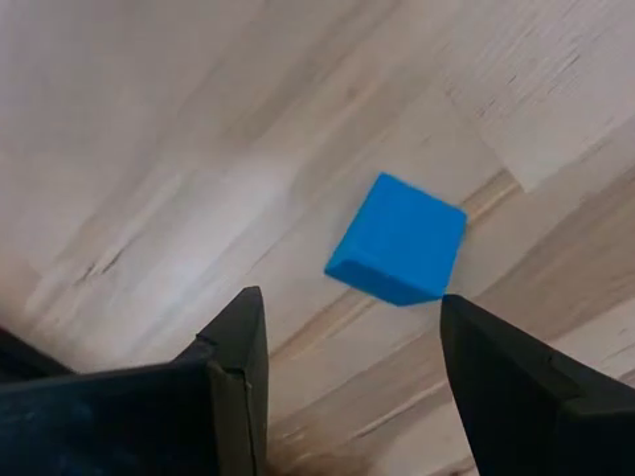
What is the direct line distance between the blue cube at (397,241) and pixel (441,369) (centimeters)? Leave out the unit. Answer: 6.5
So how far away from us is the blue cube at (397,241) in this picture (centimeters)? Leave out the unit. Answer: 11.9
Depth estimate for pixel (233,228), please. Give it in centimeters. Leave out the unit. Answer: 13.5
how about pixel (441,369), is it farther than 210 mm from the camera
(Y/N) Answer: N.
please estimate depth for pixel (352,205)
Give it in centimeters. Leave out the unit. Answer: 12.8
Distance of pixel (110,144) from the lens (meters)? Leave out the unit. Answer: 0.126
